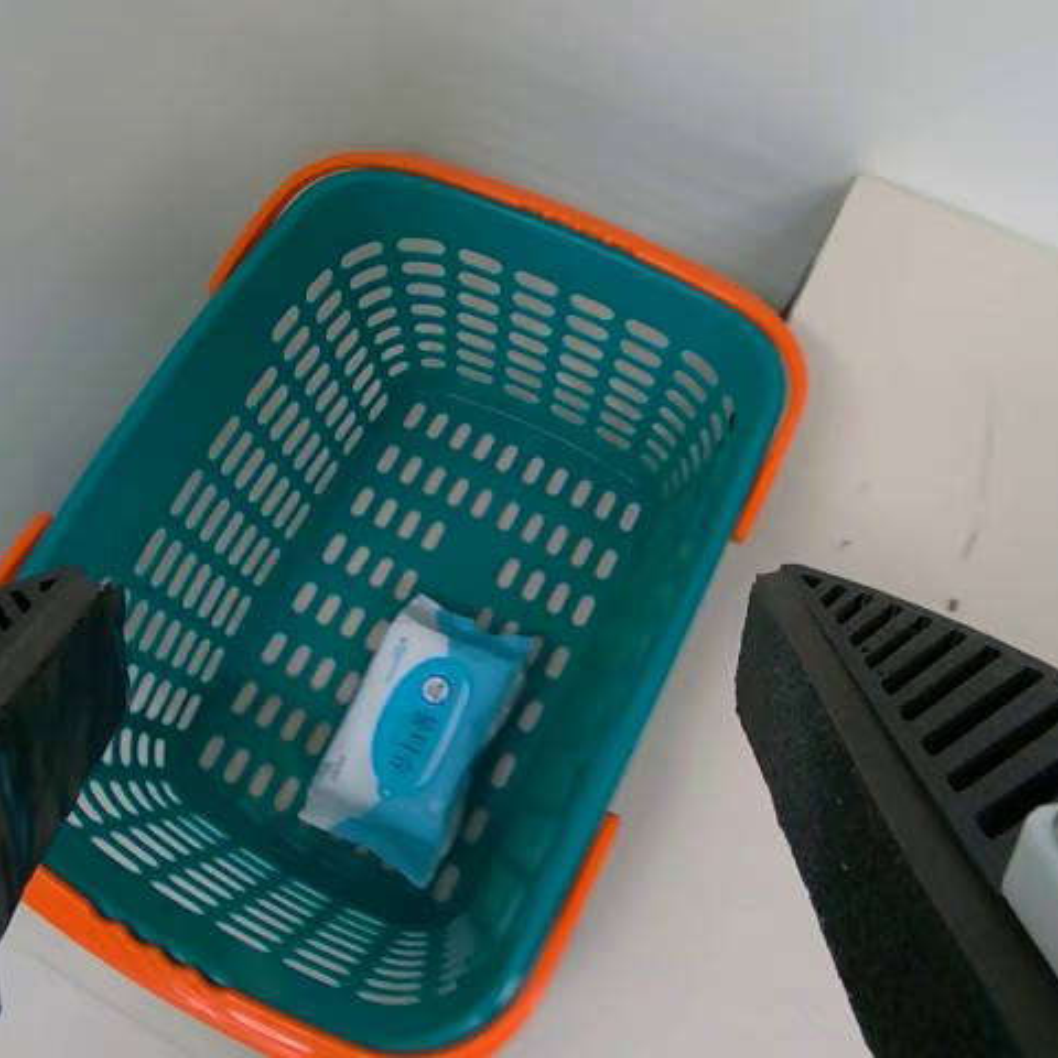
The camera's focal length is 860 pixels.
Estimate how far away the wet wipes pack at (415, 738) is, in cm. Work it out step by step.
Real size ≈ 14.4 cm
Edges: (364, 850), (470, 620)
Apparent size = sqrt((470 - 364)^2 + (850 - 620)^2) = 253 px
Depth = focal length * real size / apparent size = 860 * 14.4 / 253 = 48.9 cm
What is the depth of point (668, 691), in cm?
40.2
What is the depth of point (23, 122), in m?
0.427
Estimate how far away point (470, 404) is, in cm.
60.2
